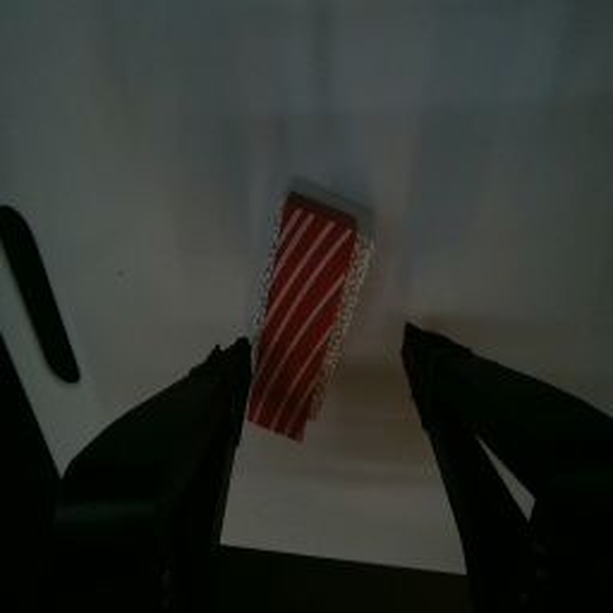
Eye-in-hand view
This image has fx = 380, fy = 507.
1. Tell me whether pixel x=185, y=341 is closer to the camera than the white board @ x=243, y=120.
no
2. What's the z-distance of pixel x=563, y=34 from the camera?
approximately 11.9 centimeters
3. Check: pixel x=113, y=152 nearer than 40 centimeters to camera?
yes
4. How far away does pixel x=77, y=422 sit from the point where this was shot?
approximately 22.0 centimeters
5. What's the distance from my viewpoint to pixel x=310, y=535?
approximately 23.1 centimeters
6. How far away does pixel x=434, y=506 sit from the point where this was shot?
approximately 20.5 centimeters
